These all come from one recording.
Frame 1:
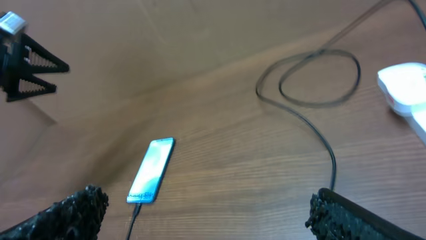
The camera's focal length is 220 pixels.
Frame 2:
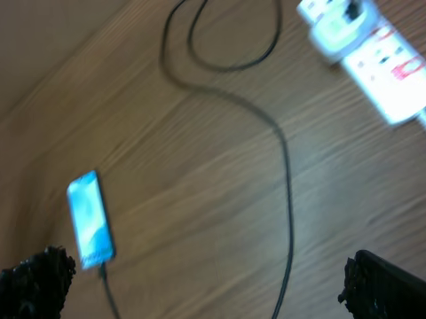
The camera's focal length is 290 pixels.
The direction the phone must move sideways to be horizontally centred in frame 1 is right.
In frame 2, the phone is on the left.
